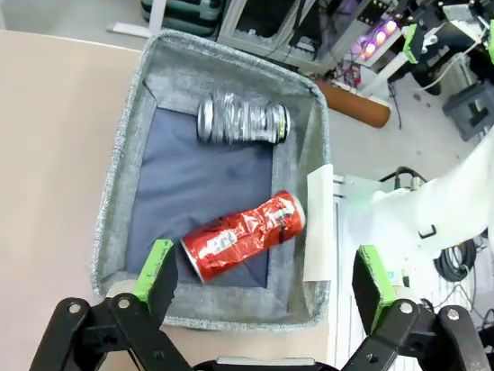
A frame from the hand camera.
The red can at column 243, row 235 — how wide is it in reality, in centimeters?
4.7
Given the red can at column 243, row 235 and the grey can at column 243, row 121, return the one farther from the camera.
grey can
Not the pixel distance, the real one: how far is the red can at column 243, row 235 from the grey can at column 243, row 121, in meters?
0.158
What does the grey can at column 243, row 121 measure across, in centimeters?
5.5
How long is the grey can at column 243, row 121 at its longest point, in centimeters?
12.5
